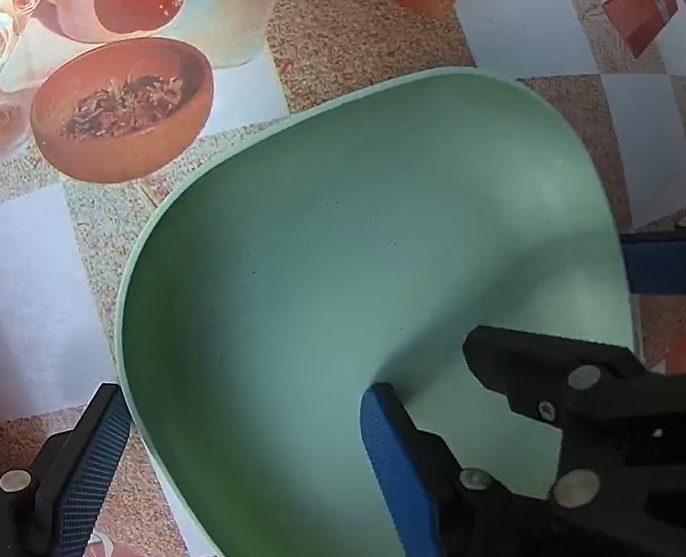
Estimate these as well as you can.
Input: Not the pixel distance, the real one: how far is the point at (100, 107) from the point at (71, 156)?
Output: 1.7 centimeters
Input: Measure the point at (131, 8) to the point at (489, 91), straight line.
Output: 11.2 centimeters
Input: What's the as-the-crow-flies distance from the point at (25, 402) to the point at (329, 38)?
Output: 15.2 centimeters
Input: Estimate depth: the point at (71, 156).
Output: 10.9 centimeters
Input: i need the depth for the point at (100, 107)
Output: 11.0 centimeters
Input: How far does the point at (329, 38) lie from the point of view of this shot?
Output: 12.6 centimeters
